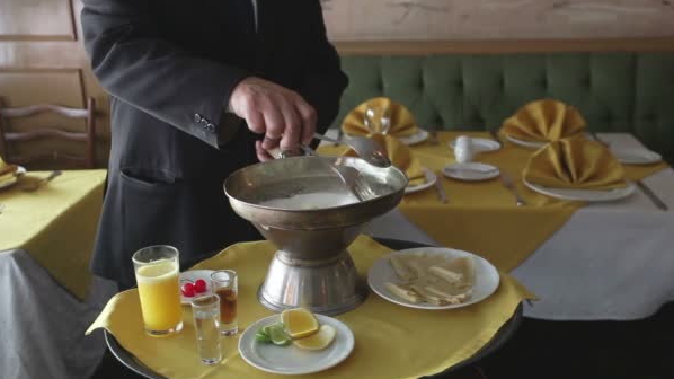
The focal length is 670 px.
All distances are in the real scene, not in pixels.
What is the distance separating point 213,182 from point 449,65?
1727 mm

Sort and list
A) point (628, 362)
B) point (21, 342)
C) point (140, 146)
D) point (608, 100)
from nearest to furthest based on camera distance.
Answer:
point (140, 146)
point (21, 342)
point (628, 362)
point (608, 100)

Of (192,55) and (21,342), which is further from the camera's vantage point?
(21,342)

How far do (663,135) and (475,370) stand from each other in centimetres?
199

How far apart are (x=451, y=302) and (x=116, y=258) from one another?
2.42 ft

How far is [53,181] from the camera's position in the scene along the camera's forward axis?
2.02 m

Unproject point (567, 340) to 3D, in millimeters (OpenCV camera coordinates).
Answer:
(756, 494, 2184)

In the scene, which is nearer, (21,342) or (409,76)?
(21,342)

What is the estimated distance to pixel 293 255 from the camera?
0.93 meters

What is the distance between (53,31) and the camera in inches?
121

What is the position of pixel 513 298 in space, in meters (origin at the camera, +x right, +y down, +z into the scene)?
(0.25, 0.16, 0.95)

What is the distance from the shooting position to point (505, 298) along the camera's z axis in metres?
0.96

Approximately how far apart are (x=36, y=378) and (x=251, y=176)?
3.09ft

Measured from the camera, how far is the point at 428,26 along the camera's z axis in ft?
9.57

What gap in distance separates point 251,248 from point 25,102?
2442 millimetres

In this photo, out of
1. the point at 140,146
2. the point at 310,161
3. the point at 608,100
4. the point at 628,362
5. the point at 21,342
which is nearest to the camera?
the point at 310,161

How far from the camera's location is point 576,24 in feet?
9.28

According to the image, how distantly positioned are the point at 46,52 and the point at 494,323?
282 centimetres

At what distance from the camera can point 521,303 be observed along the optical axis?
0.94 meters

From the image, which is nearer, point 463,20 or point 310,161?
point 310,161

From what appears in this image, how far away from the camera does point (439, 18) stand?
290 centimetres

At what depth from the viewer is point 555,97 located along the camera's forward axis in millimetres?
2732

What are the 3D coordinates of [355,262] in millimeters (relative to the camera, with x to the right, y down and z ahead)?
(31, 122, 1120)
